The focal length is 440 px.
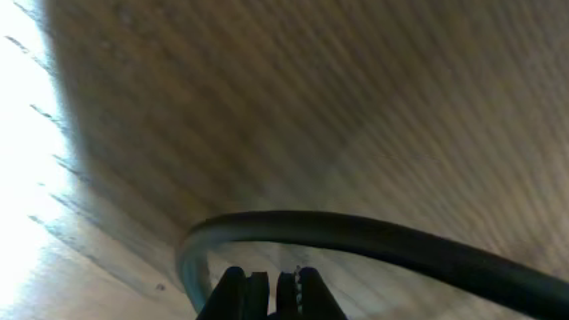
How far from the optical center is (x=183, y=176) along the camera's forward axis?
102 millimetres

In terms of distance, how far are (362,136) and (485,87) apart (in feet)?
0.12

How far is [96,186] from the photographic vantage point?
97mm

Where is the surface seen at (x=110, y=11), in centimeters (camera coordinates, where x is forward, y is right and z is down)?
(7.9, -3.3, -2.8)

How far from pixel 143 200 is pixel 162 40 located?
3.9 cm

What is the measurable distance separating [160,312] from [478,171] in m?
0.10

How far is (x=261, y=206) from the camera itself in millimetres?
113

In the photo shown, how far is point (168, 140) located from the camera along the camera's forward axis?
9.6cm

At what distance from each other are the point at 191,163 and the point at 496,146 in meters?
0.09

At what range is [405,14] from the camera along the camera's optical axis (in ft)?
0.32

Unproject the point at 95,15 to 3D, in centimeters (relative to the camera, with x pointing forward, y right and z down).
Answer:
(7.9, -3.5, -2.7)

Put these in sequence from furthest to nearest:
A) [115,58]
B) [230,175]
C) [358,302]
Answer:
[358,302]
[230,175]
[115,58]

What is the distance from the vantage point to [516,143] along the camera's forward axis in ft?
0.42

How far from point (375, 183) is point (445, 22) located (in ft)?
0.15

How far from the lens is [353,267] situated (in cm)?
13.5

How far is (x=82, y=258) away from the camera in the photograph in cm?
10.5

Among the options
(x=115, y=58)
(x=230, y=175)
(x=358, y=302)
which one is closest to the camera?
(x=115, y=58)

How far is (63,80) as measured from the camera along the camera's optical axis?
3.27 inches

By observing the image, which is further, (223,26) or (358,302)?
(358,302)

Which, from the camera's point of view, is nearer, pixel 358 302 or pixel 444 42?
pixel 444 42

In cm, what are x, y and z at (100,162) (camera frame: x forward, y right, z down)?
(9.4, -4.0, 0.0)
